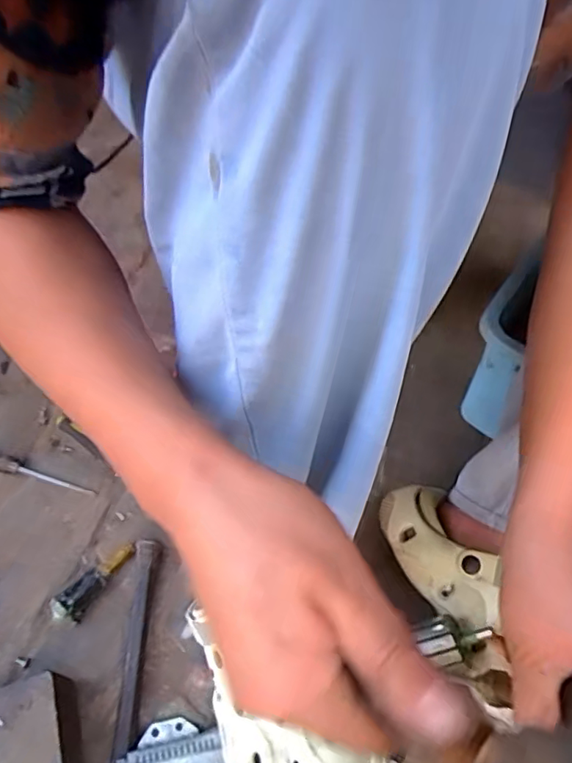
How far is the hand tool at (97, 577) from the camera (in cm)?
50.9
